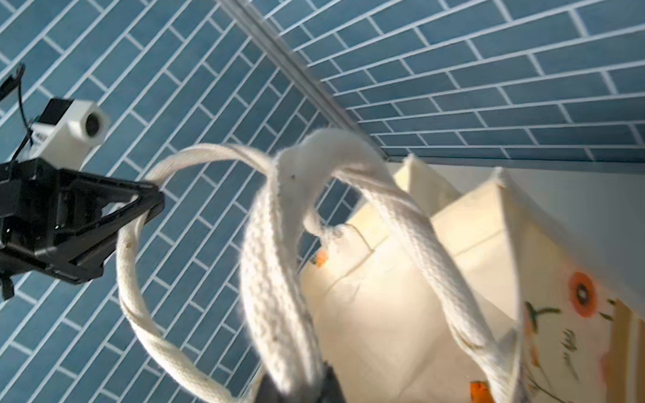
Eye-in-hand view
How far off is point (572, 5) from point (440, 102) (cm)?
approx. 26.0 cm
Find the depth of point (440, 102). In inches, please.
approx. 25.8 in
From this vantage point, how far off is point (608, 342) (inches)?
approx. 10.2 in
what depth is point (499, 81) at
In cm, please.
approx. 54.7 cm
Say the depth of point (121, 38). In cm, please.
approx. 64.1 cm
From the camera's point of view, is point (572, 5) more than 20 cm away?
yes
